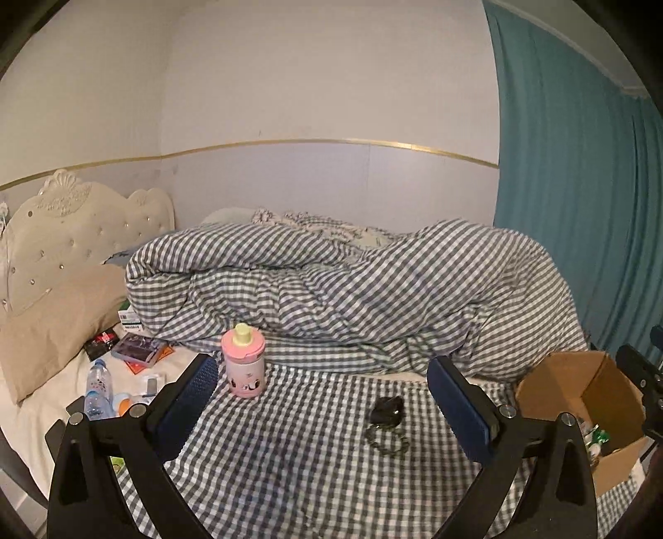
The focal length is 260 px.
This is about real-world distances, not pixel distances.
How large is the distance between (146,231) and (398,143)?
1.473 metres

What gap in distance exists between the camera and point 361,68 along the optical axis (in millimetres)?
961

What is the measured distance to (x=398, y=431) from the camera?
1.327ft

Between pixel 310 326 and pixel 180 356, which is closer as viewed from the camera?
pixel 310 326

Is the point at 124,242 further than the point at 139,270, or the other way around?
the point at 124,242

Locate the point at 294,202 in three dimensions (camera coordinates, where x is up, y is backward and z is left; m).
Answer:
(0.437, -1.318, 0.147)

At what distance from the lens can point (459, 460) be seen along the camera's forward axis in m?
0.324

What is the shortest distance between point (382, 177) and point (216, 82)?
1171 mm

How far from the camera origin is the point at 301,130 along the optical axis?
3.814ft

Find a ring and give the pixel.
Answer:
(403,447)

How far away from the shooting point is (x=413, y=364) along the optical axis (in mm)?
543

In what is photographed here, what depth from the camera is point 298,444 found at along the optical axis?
0.379m

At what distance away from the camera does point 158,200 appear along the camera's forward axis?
1305mm

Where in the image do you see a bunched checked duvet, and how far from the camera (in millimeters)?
(352, 290), 494 millimeters

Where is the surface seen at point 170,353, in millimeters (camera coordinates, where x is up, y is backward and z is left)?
(-182, -573, 401)

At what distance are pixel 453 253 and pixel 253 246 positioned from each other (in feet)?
1.428

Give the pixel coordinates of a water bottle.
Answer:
[98,390]

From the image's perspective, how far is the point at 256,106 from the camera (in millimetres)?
1137

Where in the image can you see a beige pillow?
(54, 315)

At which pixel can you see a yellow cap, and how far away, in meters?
(242, 335), 0.437 meters

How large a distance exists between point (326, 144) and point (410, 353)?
3.575 feet

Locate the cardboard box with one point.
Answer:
(579, 382)
